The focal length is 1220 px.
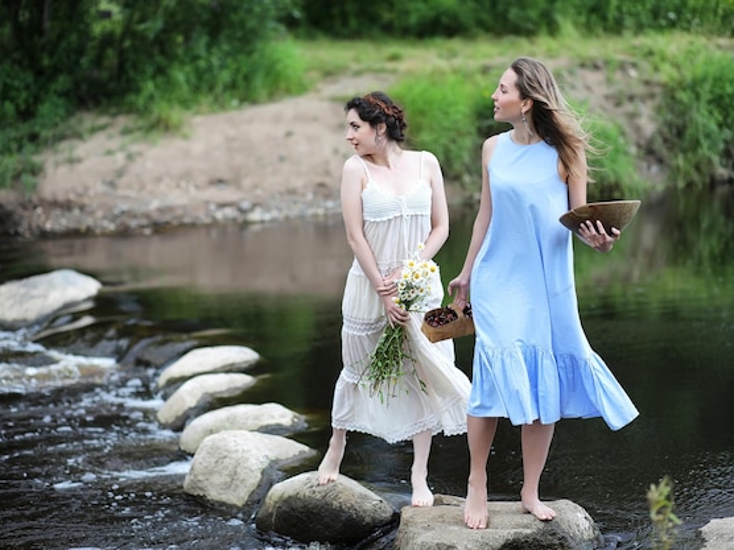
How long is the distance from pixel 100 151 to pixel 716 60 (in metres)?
9.59

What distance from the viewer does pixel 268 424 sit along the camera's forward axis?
7380mm

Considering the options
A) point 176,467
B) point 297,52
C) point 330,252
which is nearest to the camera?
point 176,467

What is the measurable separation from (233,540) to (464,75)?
14657mm

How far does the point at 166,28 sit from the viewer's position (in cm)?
1926

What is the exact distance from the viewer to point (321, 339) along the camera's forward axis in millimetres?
9800

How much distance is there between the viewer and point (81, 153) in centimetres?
1731

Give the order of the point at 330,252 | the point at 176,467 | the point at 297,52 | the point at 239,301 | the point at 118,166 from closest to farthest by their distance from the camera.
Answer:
the point at 176,467 → the point at 239,301 → the point at 330,252 → the point at 118,166 → the point at 297,52

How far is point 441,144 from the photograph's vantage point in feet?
57.5

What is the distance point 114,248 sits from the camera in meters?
15.1

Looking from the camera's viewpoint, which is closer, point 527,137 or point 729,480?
point 527,137

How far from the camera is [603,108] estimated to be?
19098 millimetres

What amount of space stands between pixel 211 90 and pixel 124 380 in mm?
10368

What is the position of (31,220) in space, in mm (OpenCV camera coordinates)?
(-4499, -725, 16425)

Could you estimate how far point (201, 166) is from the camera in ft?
56.4

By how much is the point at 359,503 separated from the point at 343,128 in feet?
42.2

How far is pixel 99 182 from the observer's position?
16888 mm

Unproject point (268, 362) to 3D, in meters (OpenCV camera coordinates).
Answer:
(-0.74, 0.65, 9.17)

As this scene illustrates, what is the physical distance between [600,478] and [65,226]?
11.6 meters

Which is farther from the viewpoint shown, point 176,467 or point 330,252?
point 330,252

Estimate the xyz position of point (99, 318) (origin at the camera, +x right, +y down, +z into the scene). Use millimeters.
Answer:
(-2394, 390, 10979)

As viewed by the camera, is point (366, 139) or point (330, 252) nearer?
point (366, 139)

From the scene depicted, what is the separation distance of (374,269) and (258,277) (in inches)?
295
